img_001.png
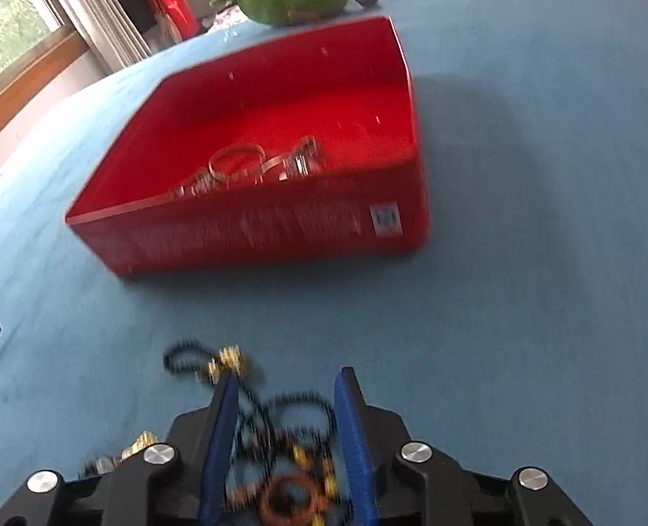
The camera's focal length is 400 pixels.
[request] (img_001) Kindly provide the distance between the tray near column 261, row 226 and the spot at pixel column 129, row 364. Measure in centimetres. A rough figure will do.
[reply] 13 cm.
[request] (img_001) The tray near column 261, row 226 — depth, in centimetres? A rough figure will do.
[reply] 22 cm.
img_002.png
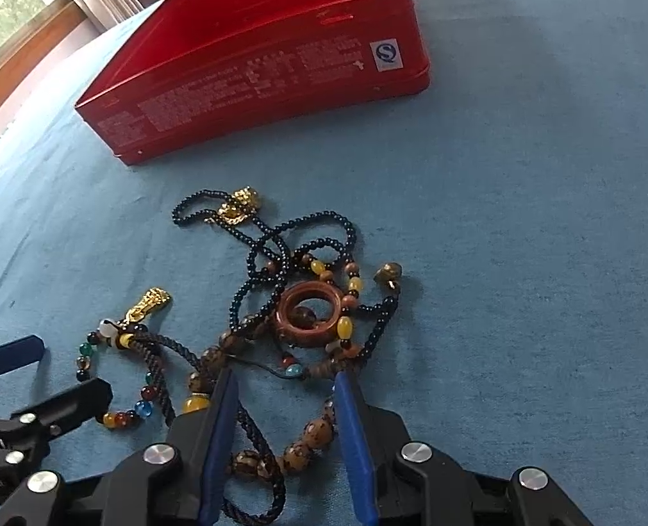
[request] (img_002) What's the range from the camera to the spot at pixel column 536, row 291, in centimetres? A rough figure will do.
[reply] 14 cm.
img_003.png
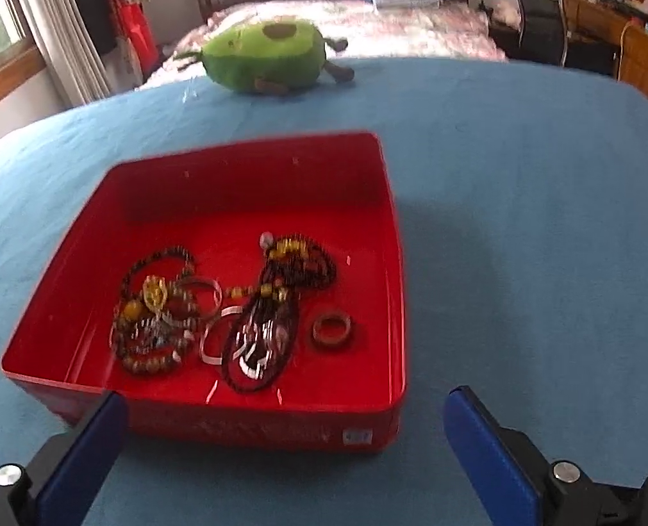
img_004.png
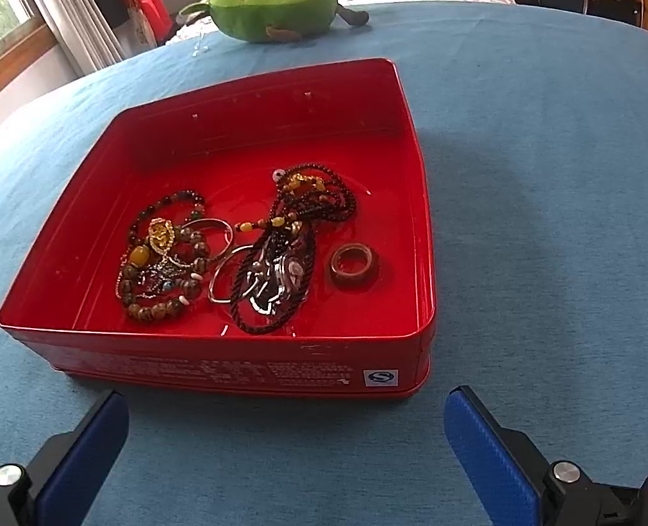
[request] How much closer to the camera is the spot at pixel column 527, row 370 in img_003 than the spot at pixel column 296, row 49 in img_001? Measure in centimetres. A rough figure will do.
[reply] 12 cm.
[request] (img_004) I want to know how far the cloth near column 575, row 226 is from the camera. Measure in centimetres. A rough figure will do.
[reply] 23 cm.
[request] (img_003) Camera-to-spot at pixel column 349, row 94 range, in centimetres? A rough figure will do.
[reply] 51 cm.
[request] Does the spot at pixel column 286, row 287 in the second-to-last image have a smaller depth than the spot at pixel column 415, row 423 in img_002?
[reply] No.
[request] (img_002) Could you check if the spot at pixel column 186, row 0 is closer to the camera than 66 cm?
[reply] Yes.
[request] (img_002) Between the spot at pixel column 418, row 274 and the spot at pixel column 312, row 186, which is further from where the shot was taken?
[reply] The spot at pixel column 312, row 186.
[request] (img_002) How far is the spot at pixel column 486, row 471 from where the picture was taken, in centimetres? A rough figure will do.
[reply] 11 cm.
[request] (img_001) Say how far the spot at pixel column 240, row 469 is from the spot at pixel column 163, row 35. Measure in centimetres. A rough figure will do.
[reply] 259 cm.
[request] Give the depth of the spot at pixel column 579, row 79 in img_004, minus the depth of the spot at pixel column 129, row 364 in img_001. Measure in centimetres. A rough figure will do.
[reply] 10 cm.
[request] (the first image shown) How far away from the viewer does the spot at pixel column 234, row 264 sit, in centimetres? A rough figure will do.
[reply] 26 cm.
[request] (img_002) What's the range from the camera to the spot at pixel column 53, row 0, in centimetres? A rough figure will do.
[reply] 140 cm.
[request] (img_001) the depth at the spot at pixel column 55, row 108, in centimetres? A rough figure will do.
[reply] 81 cm.
